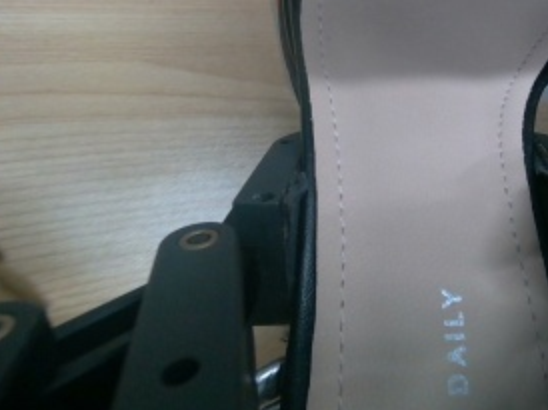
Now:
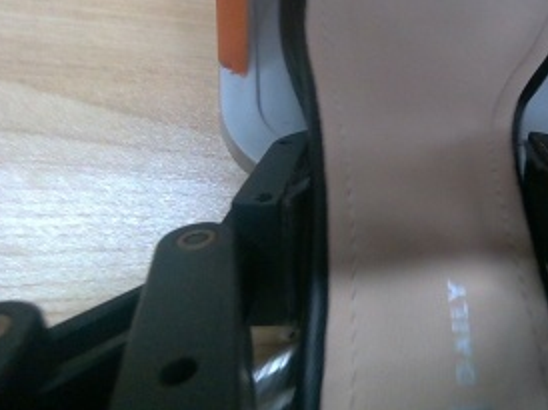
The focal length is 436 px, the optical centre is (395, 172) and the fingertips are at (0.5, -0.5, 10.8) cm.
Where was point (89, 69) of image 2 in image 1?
[189, 47]
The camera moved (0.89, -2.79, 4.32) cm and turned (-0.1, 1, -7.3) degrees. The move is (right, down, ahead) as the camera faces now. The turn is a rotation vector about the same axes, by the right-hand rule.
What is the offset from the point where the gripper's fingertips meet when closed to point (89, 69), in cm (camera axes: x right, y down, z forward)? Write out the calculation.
In image 1: (189, 47)
Lens distortion: small
Corrected for the turn = (189, 47) rotated by (0.1, -1, 7.3) degrees = (197, 19)
Disparity in x = 197 - 89 = 108 px
Pixels from centre = 197 - 395 = -198 px
Depth = (focal length * move right - pixels from centre * move ahead) / disparity = (436 * 0.89 - (-198) * 4.32) / 108 = (388.04 - (-855.36)) / 108 = 1243.4 / 108 = 11.5 cm
Right of the camera ~ -8.2 cm
Down from the camera ~ -2.8 cm
Offset = (right, down, depth) - fingertips = (-8.2, -2.8, 11.5) - (0.5, -0.5, 10.8) = (-8.7, -2.3, 0.7) cm
Would the fingertips close on that exact spot? no
